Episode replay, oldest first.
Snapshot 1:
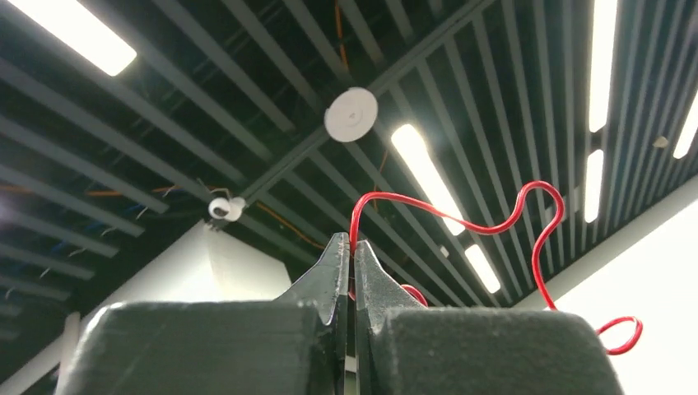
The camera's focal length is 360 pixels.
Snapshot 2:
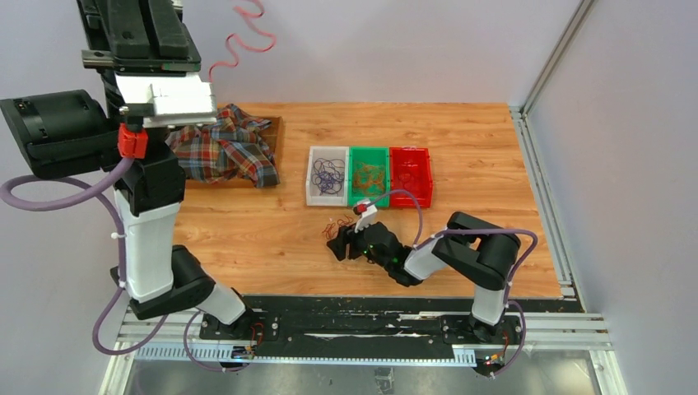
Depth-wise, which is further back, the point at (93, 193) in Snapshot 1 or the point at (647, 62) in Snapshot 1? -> The point at (647, 62) in Snapshot 1
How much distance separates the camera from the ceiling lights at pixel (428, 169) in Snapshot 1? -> About 6.5ft
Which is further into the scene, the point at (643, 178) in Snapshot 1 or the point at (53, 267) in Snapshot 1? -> The point at (643, 178) in Snapshot 1
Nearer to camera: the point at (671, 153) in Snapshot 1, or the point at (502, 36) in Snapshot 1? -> The point at (502, 36) in Snapshot 1
